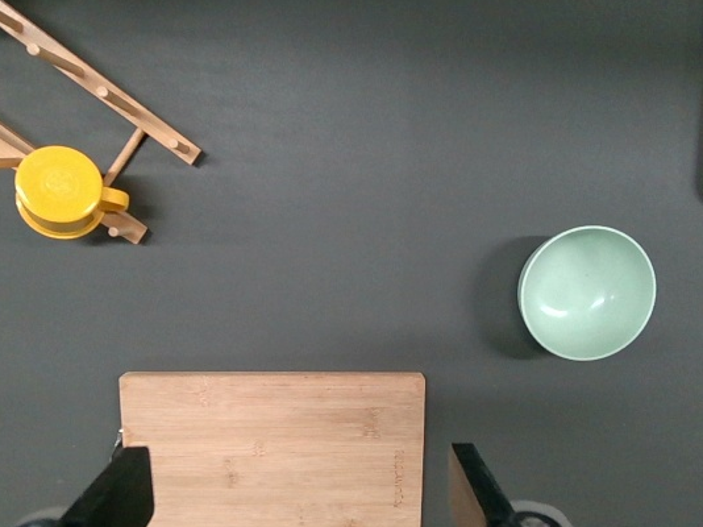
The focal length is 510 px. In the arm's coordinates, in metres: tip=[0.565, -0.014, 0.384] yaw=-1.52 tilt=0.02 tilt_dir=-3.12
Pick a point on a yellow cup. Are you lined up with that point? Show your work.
Yellow cup: pixel (62, 199)
Where the gripper would land: (325, 303)
Gap right in the image ~ -0.220 m
Gap up in the image ~ 0.109 m
Image right, in the arm's axes = (cos(yaw), sin(yaw)) = (cos(-1.52), sin(-1.52)) = (0.051, -0.999)
Image up, in the arm's axes = (-sin(yaw), cos(yaw)) = (0.999, 0.051)
Move = gap right * image right + gap up * image up = -0.220 * (0.051, -0.999) + 0.109 * (0.999, 0.051) = (0.098, 0.225) m
Goal = tip + move = (0.565, -0.014) + (0.098, 0.225) = (0.663, 0.211) m
Length of the move = sqrt(0.098**2 + 0.225**2) = 0.245 m
Lined up (within 0.02 m)? 0.245 >= 0.02, so no
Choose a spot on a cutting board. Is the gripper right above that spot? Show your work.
Cutting board: pixel (287, 473)
Where the gripper would land: (325, 303)
Gap right in the image ~ -0.047 m
Gap up in the image ~ -0.189 m
Image right, in the arm's axes = (cos(yaw), sin(yaw)) = (cos(-1.52), sin(-1.52)) = (0.051, -0.999)
Image up, in the arm's axes = (-sin(yaw), cos(yaw)) = (0.999, 0.051)
Move = gap right * image right + gap up * image up = -0.047 * (0.051, -0.999) + (-0.189) * (0.999, 0.051) = (-0.191, 0.037) m
Goal = tip + move = (0.565, -0.014) + (-0.191, 0.037) = (0.374, 0.023) m
Length of the move = sqrt((-0.191)**2 + 0.037**2) = 0.195 m
Lined up (within 0.02 m)? 0.195 >= 0.02, so no
